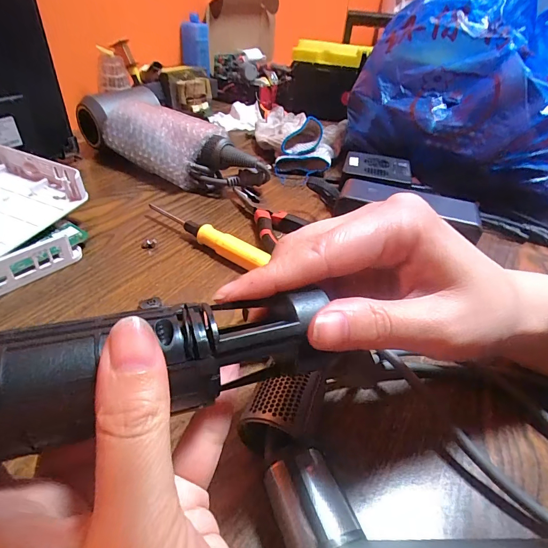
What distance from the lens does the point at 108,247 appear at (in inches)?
13.14

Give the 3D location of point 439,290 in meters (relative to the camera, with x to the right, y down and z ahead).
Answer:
(0.062, 0.006, 0.134)

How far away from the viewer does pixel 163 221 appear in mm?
378

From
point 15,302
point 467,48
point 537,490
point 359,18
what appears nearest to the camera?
point 537,490

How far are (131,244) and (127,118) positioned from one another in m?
0.204

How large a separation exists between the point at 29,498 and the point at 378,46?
0.543 metres

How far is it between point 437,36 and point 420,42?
19mm

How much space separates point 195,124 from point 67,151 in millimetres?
170

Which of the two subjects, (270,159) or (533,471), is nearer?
(533,471)

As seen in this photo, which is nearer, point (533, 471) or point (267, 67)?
point (533, 471)

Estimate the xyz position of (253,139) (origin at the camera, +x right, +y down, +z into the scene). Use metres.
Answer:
(-0.034, -0.225, 0.596)

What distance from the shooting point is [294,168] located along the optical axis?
49.9cm

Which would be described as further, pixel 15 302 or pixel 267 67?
pixel 267 67

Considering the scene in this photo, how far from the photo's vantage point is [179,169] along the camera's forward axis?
416mm

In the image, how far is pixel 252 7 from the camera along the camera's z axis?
0.786 metres

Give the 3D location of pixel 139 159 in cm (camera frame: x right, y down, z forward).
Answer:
(-17.0, -14.4, 45.0)

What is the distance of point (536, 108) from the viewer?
36.7cm

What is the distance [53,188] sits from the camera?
0.347 metres

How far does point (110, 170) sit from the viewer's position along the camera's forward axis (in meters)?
0.462

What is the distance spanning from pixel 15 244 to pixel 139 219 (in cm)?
11.6

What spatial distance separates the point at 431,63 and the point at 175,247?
37.6 centimetres

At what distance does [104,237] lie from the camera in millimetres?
344

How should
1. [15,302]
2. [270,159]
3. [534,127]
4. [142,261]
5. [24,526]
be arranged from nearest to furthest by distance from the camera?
[24,526] → [15,302] → [142,261] → [534,127] → [270,159]
